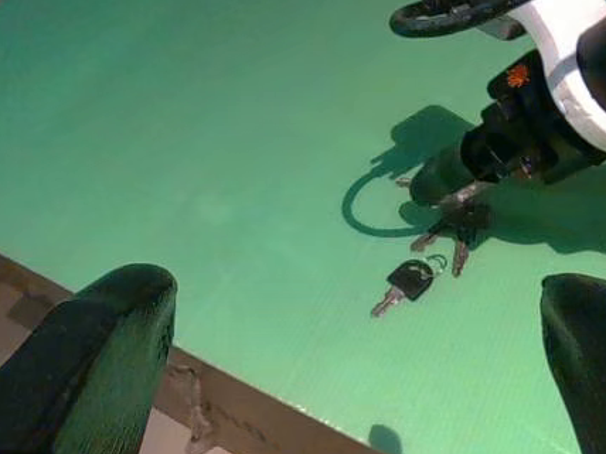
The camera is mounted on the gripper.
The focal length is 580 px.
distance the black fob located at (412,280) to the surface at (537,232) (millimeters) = 78
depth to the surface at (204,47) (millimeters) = 456
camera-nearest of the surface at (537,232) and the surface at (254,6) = surface at (537,232)
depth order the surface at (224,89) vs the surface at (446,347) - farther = surface at (224,89)
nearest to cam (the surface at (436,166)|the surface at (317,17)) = surface at (436,166)
